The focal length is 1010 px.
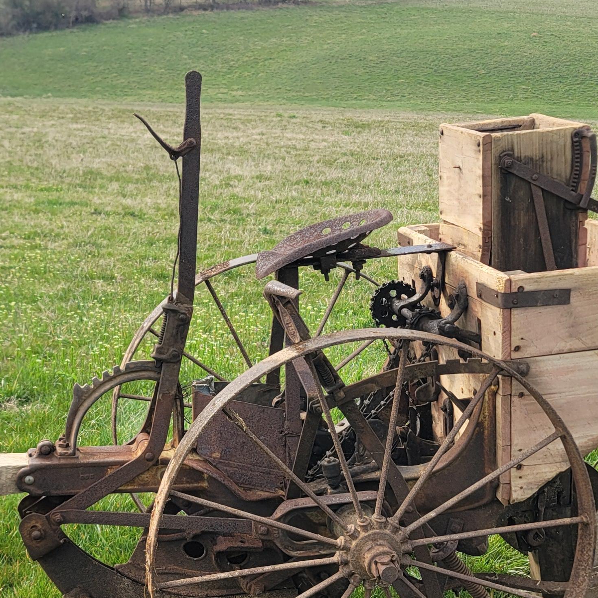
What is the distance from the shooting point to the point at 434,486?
3.41m

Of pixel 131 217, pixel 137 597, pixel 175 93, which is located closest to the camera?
pixel 137 597

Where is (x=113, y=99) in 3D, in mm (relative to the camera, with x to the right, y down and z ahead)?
(-7816, -8285, 43022)

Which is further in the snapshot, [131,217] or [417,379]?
[131,217]

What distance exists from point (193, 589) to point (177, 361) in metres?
0.82

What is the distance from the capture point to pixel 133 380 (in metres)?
3.86

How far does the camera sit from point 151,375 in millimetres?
3786

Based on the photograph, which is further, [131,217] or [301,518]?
[131,217]

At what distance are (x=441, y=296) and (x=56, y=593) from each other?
194 centimetres

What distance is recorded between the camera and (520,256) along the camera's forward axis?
3763 millimetres

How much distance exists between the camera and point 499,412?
3343 mm

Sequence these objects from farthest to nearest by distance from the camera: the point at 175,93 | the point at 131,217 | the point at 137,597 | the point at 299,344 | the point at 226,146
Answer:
1. the point at 175,93
2. the point at 226,146
3. the point at 131,217
4. the point at 137,597
5. the point at 299,344

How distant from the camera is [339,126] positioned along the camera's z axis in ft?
92.5

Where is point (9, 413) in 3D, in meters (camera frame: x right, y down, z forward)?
(-1.73, 0.68, 5.90)

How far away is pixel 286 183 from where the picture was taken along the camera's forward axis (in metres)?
16.8

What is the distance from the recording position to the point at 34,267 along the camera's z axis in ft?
34.0

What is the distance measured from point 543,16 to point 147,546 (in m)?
59.4

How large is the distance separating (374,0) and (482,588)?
7552 cm

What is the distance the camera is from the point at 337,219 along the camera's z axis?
3476 millimetres

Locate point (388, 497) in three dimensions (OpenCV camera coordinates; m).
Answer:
(0.30, 0.66, 3.34)

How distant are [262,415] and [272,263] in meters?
0.55

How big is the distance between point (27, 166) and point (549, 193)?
1631cm
